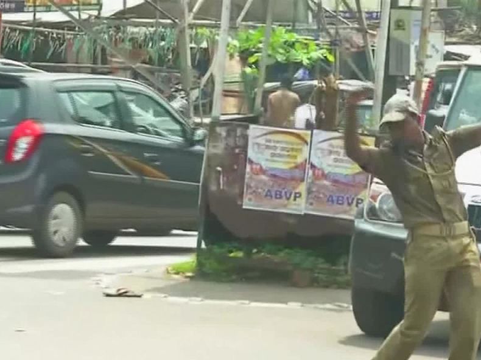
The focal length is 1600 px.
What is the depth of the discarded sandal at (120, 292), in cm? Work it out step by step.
Endpoints: (102, 292), (142, 293)
Physical size ~ 30.7 cm
Size in pixels = sqrt((142 - 102)**2 + (293 - 292)**2) = 40 px
Depth = focal length * physical size / size in pixels = 1600 * 30.7 / 40 = 1228.0 cm
